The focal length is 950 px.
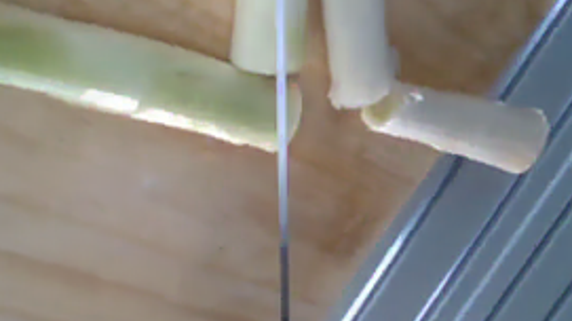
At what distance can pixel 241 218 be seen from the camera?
336 millimetres

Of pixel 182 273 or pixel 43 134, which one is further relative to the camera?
pixel 182 273

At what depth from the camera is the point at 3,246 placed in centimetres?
30.8

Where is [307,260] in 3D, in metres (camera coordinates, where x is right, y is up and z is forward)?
(0.008, -0.037, 0.356)

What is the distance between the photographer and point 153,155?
311 millimetres

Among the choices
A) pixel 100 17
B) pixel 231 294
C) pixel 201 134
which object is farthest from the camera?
pixel 231 294

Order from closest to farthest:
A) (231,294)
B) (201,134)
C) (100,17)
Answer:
1. (100,17)
2. (201,134)
3. (231,294)

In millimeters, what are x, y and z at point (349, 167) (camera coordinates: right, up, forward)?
(23, -3, 343)

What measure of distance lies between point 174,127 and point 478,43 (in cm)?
11.2

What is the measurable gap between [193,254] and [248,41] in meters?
0.083

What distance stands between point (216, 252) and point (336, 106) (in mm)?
68

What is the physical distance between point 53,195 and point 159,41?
6.1cm

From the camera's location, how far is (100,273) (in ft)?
1.070

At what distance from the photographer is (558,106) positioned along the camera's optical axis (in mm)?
383

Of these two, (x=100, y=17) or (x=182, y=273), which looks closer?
(x=100, y=17)

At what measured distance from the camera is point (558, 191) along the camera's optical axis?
0.405 metres

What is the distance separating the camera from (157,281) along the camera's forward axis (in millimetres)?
336

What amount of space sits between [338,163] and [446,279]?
9.5cm

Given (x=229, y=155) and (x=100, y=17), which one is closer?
(x=100, y=17)

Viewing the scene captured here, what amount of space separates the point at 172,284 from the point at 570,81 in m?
0.177

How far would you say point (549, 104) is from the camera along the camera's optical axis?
38.1cm

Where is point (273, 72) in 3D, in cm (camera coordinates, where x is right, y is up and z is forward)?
(-0.4, 2.8, 30.2)

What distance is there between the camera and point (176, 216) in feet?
1.070
